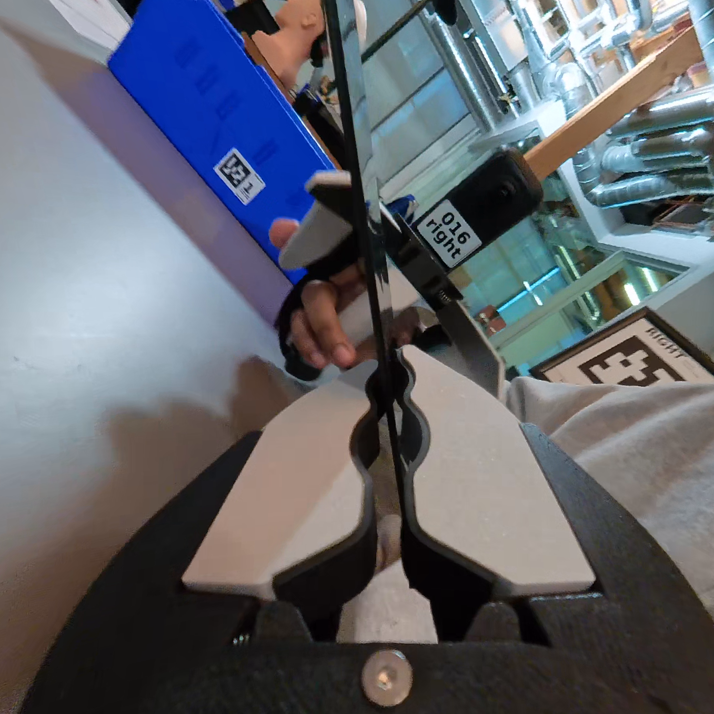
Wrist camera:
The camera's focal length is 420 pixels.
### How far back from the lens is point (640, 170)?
318.5 cm.

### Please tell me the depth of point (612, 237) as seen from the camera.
410.0 cm.

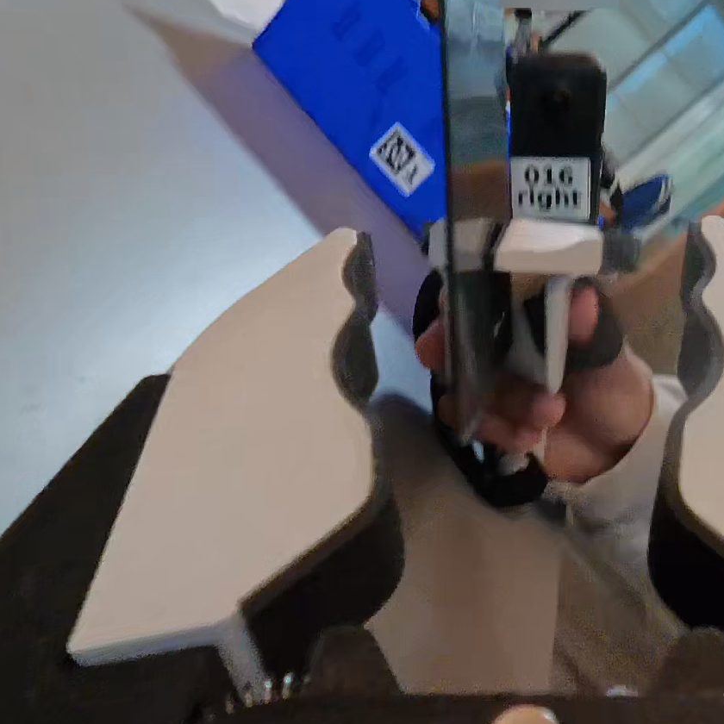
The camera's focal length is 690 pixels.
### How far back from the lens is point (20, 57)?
27.8 cm.

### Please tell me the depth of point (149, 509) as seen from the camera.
8.3 cm.

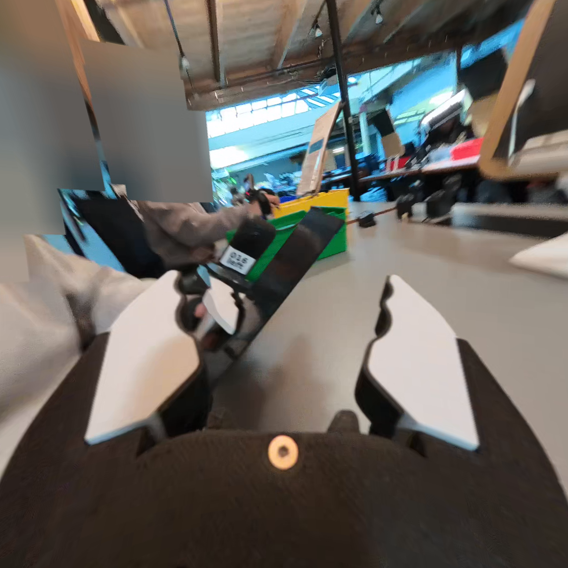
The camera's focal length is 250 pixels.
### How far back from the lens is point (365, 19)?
474.7 cm.

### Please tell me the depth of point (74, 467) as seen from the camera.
5.1 cm.

